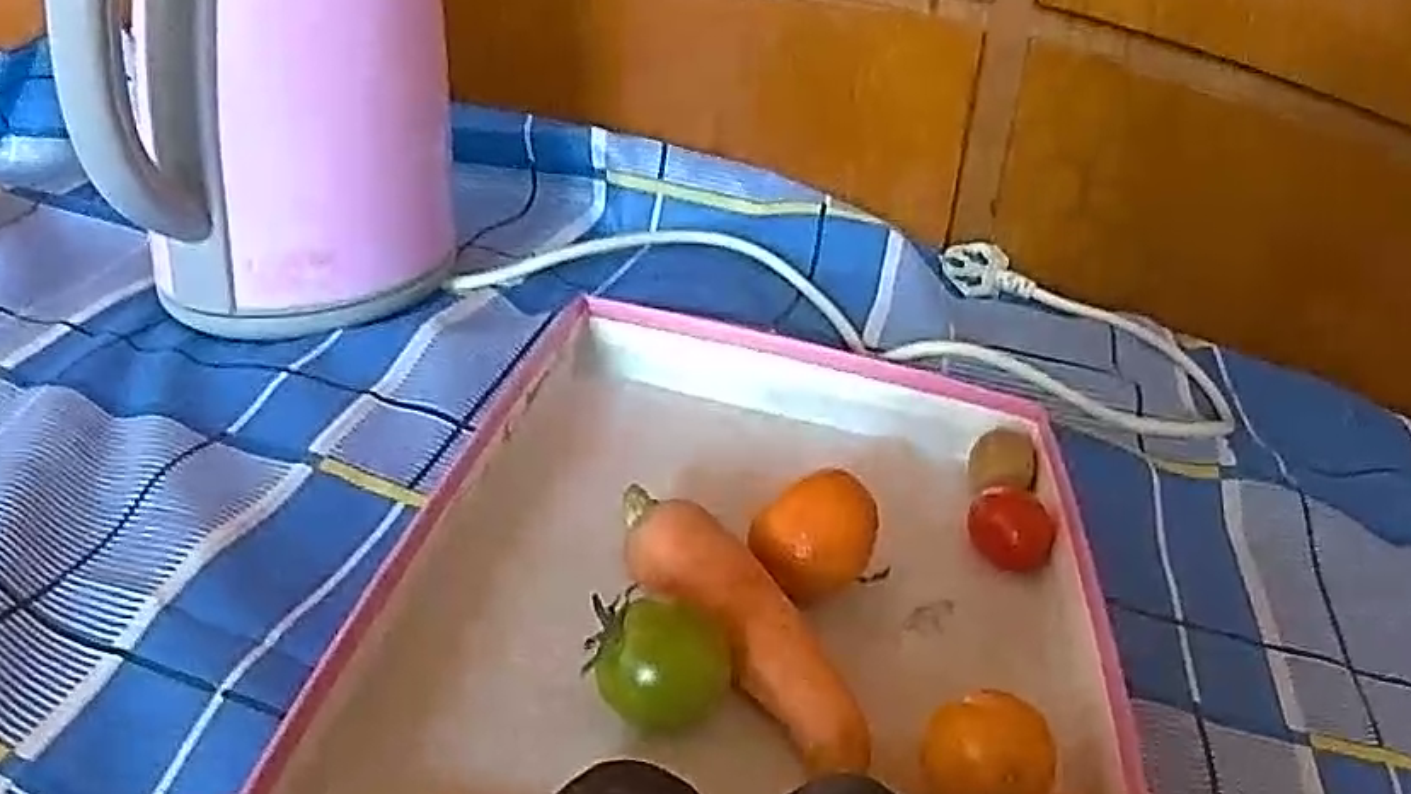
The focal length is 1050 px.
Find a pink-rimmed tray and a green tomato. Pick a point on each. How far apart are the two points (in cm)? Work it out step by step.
Pink-rimmed tray: pixel (449, 711), depth ≈ 25.6 cm
Green tomato: pixel (658, 656), depth ≈ 24.4 cm
Offset across the image ≈ 5.4 cm
Depth offset = 25.6 - 24.4 = 1.2 cm
Straight-line distance = √(offset across the image² + depth offset²) = √(5.4² + 1.2²) = 5.5 cm
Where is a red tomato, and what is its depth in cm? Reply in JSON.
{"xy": [1007, 525], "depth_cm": 32.6}
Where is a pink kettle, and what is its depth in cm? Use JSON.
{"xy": [278, 142], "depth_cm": 37.5}
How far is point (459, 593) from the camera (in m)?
0.289
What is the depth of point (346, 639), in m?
0.230
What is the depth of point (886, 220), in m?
0.554
